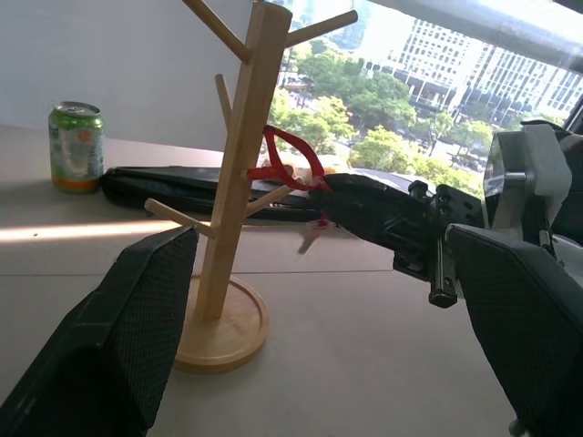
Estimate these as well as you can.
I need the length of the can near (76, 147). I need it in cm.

11.6 cm

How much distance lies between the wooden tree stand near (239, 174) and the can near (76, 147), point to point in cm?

31.4 cm

